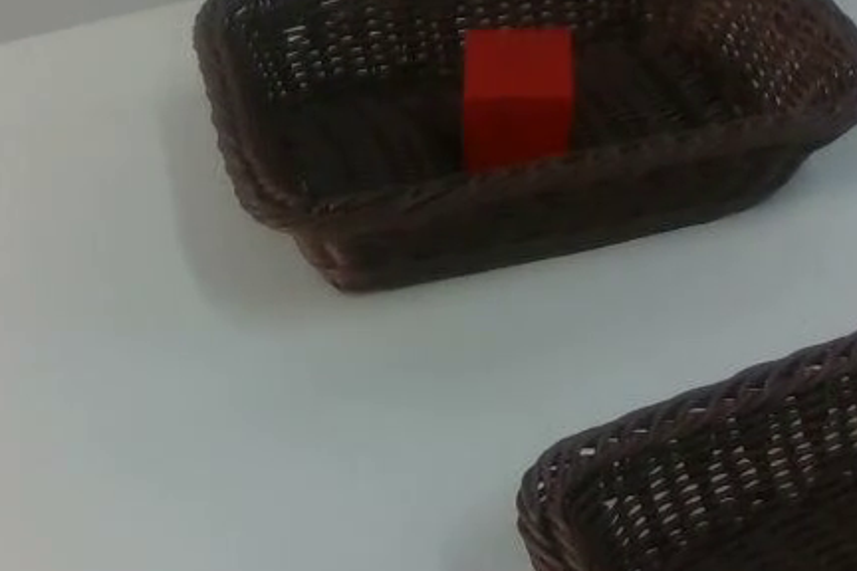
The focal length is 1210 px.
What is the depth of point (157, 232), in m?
0.60
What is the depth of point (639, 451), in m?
0.42
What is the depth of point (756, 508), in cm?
45.4
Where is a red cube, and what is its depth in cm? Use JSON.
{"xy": [518, 96], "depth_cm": 54.3}
